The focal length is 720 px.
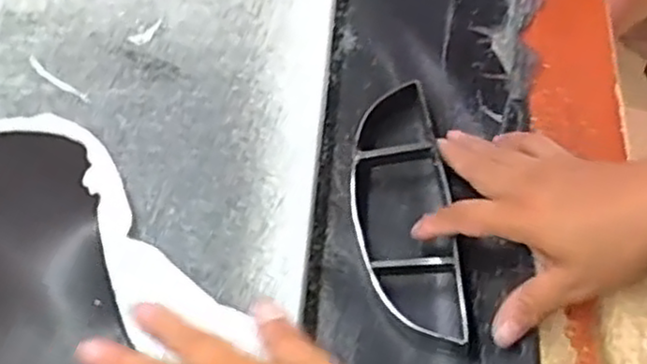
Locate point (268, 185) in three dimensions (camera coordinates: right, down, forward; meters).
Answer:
(-0.036, 0.002, 0.475)

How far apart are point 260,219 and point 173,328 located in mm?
87

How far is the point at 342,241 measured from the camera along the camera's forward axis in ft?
1.627

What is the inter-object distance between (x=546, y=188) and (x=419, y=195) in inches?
4.34

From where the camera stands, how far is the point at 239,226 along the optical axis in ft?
1.519

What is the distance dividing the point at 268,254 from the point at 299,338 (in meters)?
0.064

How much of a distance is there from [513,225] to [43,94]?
33.3 cm

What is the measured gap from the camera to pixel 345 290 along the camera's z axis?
18.98 inches

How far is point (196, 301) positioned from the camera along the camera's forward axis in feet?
1.428

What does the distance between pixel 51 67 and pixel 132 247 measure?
164 mm

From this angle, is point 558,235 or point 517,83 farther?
point 517,83

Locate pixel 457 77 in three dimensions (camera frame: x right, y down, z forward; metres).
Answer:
(0.101, -0.079, 0.537)

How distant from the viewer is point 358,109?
54.1 centimetres

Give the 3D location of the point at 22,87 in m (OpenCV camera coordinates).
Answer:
(-0.215, -0.068, 0.514)

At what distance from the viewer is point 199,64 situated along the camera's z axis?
519 mm

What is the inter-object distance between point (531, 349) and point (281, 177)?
189 millimetres

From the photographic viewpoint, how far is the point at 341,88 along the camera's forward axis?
552 millimetres

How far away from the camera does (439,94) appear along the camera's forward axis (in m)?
0.535

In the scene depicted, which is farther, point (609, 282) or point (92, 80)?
point (92, 80)

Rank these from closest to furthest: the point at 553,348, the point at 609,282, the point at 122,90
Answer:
the point at 609,282 < the point at 553,348 < the point at 122,90

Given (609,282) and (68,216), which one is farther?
(68,216)

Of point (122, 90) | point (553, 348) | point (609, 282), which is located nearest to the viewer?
point (609, 282)

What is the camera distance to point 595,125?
510mm
